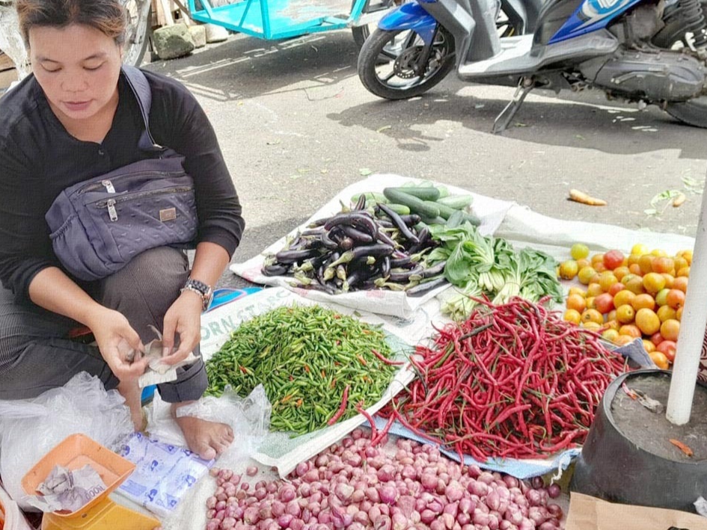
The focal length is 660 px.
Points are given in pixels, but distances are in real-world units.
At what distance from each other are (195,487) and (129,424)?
0.34 m

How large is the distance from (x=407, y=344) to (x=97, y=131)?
1497 millimetres

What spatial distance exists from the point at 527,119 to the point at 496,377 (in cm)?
386

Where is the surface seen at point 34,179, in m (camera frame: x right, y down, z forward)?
(-1.01, -0.27, 2.03)

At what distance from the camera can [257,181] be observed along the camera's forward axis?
4891 millimetres

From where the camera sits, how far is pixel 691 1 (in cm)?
468

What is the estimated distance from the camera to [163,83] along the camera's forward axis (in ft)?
7.16

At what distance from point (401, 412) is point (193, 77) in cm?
605

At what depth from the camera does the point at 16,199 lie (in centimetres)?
200

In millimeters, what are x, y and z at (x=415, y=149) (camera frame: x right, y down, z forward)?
(489, -914, 5267)

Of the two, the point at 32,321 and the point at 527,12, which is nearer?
the point at 32,321

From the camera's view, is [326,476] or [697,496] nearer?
[697,496]

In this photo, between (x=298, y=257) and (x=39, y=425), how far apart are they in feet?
5.29

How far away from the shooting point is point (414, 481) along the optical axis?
209 centimetres

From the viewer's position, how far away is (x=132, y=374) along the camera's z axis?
195 centimetres

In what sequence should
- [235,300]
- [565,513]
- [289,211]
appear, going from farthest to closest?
[289,211]
[235,300]
[565,513]

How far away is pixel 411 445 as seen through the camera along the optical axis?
2320mm

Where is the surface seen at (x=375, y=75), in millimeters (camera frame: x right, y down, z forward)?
(198, -1761, 6153)

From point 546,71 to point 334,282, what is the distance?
9.73 feet

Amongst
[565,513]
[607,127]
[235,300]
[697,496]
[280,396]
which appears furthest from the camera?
[607,127]

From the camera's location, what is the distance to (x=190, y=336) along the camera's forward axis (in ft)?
6.84

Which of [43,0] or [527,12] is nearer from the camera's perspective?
[43,0]

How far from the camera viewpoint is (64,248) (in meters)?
2.07
